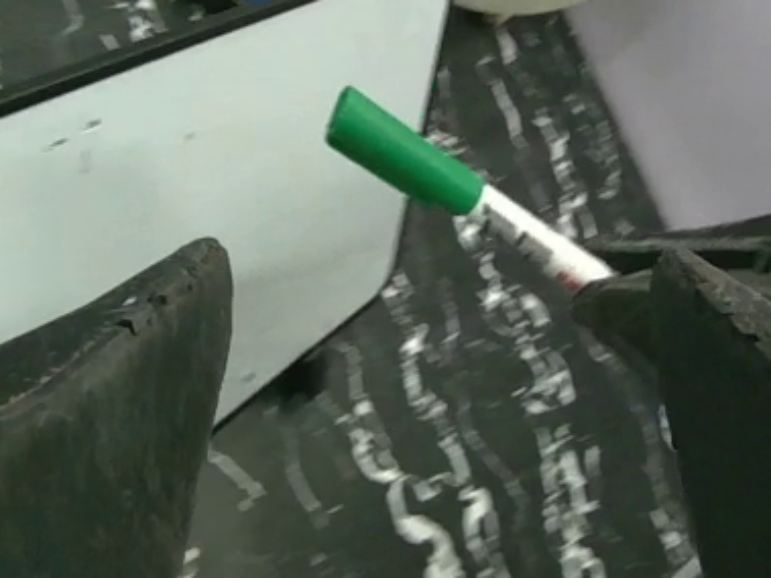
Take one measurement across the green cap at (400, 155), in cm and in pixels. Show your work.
True size ≈ 4.0 cm
Endpoints: (334, 111), (474, 205)
Size in the image = √((474 − 334)² + (205 − 111)²) = 169 px
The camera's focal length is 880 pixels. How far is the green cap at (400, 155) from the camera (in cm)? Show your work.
Depth = focal length × true size ÷ size in the image = 880 × 4.0 ÷ 169 = 20.8 cm
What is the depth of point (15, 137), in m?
0.23
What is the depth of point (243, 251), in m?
0.35
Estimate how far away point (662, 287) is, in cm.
14.3
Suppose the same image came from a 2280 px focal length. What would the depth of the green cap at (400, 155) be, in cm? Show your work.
Depth = focal length × true size ÷ size in the image = 2280 × 4.0 ÷ 169 = 54.0 cm
